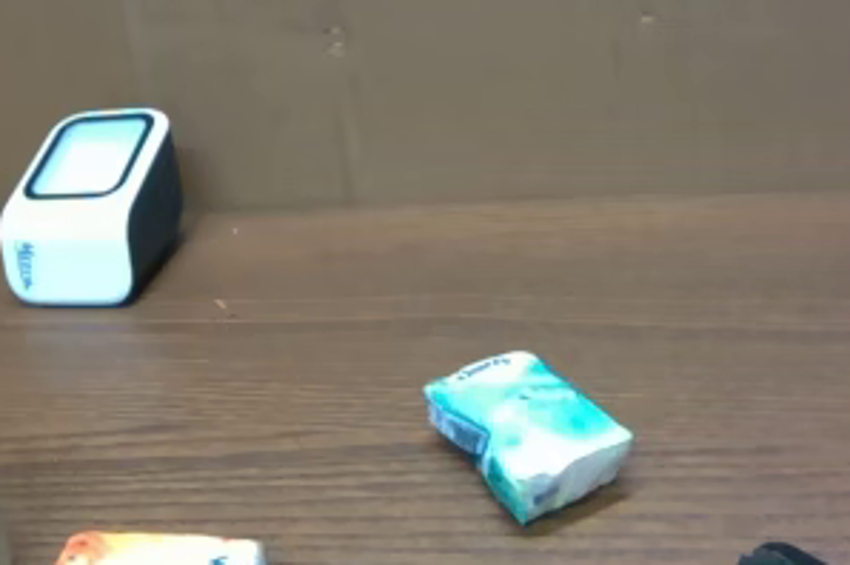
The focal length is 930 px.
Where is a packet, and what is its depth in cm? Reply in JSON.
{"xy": [543, 440], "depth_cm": 34.6}
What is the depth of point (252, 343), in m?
0.51
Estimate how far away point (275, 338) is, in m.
0.51
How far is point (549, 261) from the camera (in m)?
0.54
